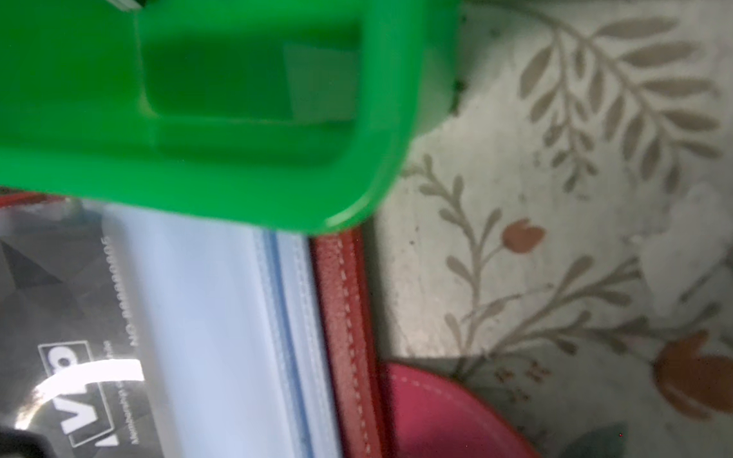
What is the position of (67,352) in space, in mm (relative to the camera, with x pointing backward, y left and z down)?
(-128, 86, 34)

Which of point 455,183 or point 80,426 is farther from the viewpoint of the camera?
point 80,426

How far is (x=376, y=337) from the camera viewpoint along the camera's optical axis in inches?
3.39

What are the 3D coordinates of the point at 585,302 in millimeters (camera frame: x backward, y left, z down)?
(-68, -36, 11)

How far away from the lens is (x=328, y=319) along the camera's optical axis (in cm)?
8.4

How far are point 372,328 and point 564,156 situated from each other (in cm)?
4.6

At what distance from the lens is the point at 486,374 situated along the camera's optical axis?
3.07 inches

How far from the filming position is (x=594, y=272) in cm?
6.7

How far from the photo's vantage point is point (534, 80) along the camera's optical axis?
0.221 ft

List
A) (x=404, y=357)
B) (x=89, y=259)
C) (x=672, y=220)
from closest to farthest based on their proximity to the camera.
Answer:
(x=672, y=220) < (x=404, y=357) < (x=89, y=259)

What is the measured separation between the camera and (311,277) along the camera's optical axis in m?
0.083

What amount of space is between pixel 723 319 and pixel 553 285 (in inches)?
0.93

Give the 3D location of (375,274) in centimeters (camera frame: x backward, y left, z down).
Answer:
(-8.7, -0.2, 0.9)

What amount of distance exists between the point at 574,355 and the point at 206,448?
91 millimetres

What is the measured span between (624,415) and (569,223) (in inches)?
1.23

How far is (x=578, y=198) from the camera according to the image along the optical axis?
0.066 meters

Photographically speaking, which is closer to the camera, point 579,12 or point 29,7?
point 579,12

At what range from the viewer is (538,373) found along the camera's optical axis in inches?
2.87

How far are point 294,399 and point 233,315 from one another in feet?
0.070

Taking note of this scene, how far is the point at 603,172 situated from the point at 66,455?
6.36 inches

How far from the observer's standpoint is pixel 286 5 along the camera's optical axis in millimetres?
86

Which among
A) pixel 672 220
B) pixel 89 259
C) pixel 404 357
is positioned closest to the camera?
pixel 672 220
